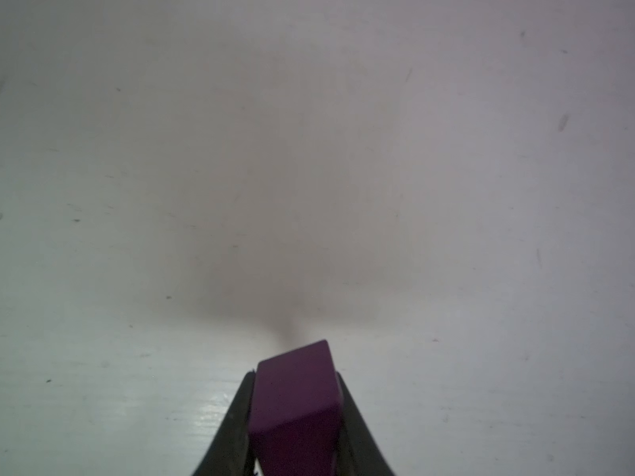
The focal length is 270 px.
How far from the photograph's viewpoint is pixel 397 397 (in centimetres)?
13.3

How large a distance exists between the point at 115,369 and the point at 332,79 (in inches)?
5.92

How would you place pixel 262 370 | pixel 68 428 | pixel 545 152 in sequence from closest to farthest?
pixel 262 370, pixel 68 428, pixel 545 152

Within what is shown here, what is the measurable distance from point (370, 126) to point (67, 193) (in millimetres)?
130

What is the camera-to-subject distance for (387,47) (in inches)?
4.75

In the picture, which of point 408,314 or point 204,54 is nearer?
point 204,54

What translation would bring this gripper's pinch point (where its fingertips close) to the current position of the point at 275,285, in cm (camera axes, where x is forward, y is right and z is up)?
(2.3, -1.1, 2.9)

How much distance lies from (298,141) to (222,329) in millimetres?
85

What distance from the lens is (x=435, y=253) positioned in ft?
0.43

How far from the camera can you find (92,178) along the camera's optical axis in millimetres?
101

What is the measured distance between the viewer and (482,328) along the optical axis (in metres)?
0.14

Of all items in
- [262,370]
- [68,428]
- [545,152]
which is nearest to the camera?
[262,370]

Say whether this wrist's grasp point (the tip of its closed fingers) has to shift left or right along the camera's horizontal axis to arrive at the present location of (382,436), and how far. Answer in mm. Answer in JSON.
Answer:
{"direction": "right", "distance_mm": 39}

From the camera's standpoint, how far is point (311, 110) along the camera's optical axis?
0.12 meters

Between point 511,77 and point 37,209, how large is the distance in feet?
0.70

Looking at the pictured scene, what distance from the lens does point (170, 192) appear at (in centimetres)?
10.7

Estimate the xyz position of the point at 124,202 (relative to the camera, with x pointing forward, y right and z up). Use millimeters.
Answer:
(104, -81, 14)

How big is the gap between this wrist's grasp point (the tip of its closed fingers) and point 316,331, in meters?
0.03

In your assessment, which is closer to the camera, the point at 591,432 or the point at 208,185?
the point at 208,185

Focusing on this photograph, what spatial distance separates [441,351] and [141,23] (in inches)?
7.42

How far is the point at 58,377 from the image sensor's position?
104 mm

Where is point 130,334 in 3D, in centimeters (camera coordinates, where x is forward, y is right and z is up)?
(10.8, -8.0, -3.9)

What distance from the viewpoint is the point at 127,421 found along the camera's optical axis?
11.1 centimetres

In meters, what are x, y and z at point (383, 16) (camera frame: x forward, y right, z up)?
(0.119, 0.028, 0.091)

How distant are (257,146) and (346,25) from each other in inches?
2.48

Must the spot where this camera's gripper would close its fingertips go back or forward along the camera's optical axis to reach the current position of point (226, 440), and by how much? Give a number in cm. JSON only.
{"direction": "back", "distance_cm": 3.1}

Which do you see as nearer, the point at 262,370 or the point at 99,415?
the point at 262,370
